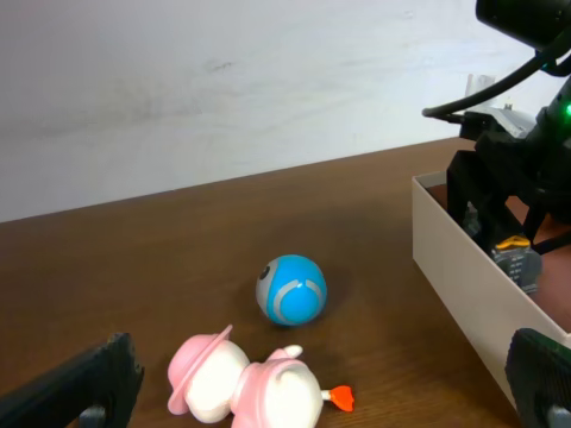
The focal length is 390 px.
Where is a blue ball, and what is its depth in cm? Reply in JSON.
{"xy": [290, 281], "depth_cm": 30.4}
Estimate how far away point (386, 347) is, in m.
0.30
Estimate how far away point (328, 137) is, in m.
0.62
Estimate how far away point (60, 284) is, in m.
0.43
